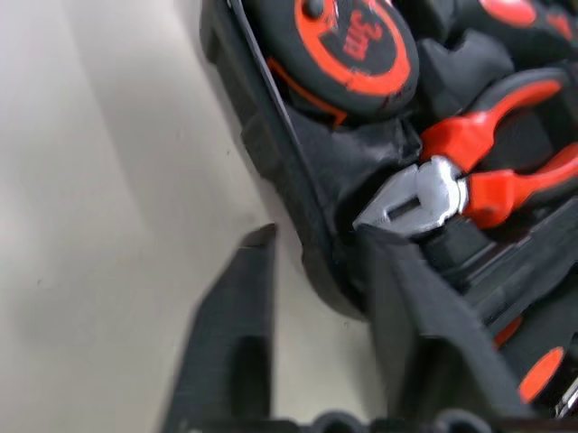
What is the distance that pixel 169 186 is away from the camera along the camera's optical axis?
0.113m

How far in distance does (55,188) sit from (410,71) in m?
0.119

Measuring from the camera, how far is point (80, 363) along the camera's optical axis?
0.312 ft

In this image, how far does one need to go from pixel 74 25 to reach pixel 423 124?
0.404ft

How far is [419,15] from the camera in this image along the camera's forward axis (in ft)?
0.464

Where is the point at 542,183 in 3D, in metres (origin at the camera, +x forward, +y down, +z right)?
(0.133, -0.012, 0.096)

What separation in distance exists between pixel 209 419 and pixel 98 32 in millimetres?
122

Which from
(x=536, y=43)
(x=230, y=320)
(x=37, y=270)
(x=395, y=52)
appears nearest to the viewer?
(x=230, y=320)

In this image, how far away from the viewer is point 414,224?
4.30 inches

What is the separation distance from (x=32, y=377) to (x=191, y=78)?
10.1cm

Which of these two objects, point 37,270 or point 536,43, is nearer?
point 37,270

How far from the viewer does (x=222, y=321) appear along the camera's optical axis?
63 millimetres

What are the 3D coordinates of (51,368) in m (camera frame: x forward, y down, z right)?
(0.091, 0.039, -0.061)

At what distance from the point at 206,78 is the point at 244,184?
0.132 ft

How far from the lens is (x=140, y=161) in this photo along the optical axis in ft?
0.365

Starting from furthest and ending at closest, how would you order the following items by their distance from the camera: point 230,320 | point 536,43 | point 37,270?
point 536,43 > point 37,270 > point 230,320

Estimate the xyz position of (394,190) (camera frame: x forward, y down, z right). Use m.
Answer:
(0.109, -0.008, 0.032)

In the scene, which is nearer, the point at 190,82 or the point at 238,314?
the point at 238,314

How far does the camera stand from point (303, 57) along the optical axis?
0.352ft

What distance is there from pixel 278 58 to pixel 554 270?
123 millimetres

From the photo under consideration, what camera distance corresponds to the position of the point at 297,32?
0.107 m

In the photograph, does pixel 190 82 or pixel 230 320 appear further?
pixel 190 82

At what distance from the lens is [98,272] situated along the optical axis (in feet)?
0.331
